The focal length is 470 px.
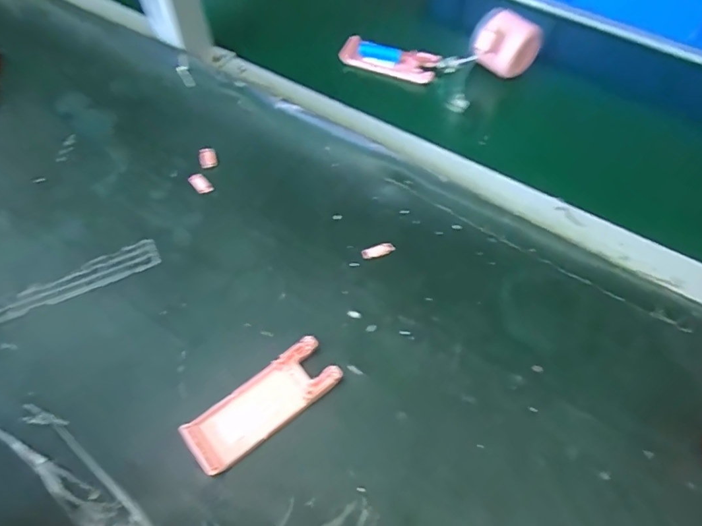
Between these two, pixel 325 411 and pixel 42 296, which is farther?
pixel 42 296

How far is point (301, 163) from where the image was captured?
44.5cm

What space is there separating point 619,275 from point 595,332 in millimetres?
58

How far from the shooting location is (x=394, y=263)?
0.400 m

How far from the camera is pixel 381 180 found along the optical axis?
43.1cm

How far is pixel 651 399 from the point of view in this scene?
13.26 inches

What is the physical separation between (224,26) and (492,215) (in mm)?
549

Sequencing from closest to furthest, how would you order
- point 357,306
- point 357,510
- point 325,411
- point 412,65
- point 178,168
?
point 357,510 < point 325,411 < point 357,306 < point 178,168 < point 412,65

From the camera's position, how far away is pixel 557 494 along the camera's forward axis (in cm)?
30.3

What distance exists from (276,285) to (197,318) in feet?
0.214

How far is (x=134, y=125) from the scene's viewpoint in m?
0.486

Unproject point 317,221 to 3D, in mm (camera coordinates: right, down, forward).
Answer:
(-29, -38, 422)

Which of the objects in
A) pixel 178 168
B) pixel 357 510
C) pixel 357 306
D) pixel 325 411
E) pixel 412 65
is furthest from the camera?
pixel 412 65

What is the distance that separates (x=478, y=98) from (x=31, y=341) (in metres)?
0.506

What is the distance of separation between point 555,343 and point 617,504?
0.115 meters

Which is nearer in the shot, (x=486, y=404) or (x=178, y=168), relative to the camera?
(x=486, y=404)

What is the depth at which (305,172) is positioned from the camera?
0.442 metres

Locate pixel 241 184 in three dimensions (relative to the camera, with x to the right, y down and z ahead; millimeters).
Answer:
(-101, -72, 439)

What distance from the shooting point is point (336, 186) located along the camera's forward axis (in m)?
0.435

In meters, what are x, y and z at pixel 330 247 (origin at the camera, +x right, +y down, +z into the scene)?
(-0.017, -0.014, 0.410)

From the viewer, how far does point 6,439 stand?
1.052 feet

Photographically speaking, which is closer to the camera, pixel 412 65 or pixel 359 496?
pixel 359 496

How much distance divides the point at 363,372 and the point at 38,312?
0.842 ft
